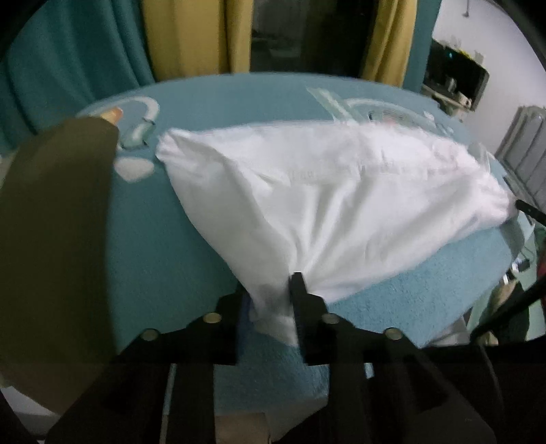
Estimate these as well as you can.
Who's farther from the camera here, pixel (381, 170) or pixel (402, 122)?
pixel (402, 122)

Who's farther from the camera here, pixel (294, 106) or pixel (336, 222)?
pixel (294, 106)

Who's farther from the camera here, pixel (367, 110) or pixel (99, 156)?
pixel (367, 110)

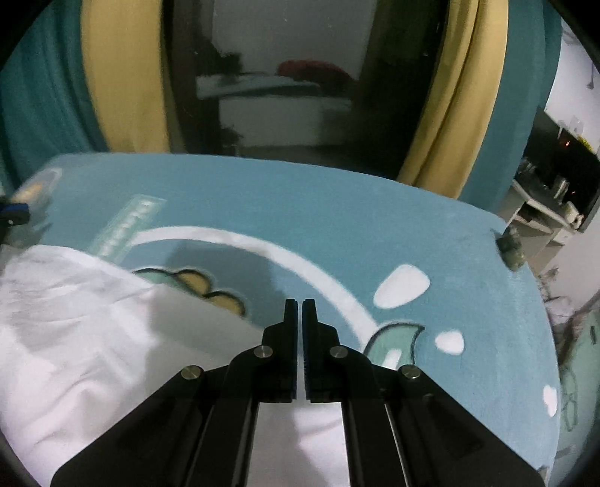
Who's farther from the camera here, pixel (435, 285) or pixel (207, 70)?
pixel (207, 70)

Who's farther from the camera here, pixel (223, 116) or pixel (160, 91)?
pixel (223, 116)

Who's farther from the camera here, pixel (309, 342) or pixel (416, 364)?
pixel (416, 364)

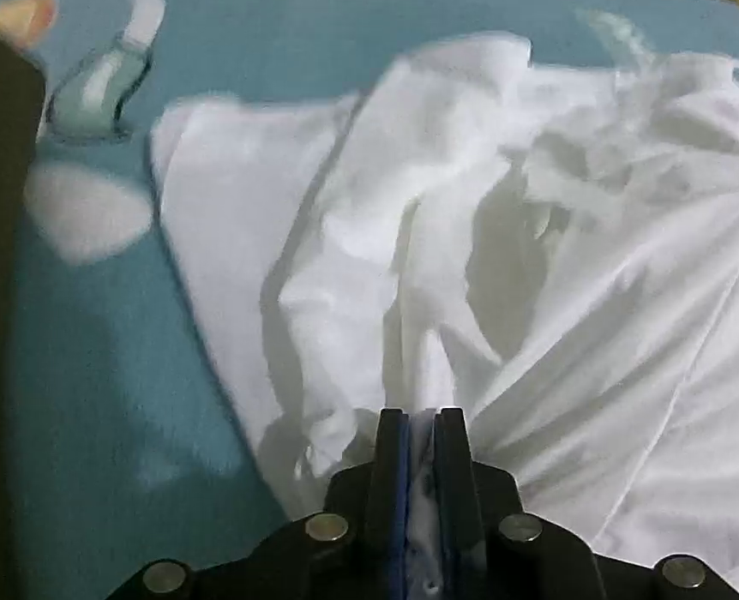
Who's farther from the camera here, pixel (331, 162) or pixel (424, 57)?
pixel (424, 57)

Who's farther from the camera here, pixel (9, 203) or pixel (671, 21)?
pixel (671, 21)

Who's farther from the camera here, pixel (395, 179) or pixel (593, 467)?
pixel (395, 179)

